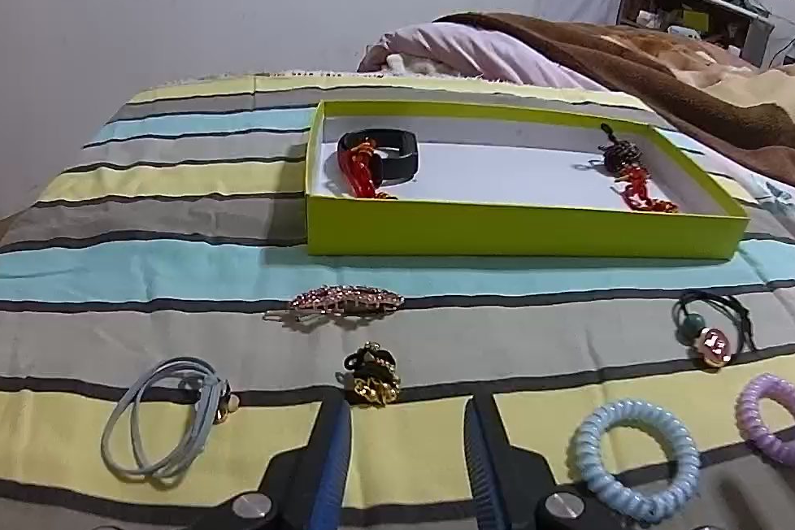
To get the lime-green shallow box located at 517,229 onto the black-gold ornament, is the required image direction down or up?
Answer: down
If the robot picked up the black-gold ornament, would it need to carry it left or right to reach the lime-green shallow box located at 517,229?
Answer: right
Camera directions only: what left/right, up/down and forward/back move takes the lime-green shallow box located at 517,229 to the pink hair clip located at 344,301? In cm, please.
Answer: left: 8.6 centimetres, down: 3.6 centimetres and back: 3.0 centimetres
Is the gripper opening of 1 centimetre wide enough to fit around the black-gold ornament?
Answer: nope
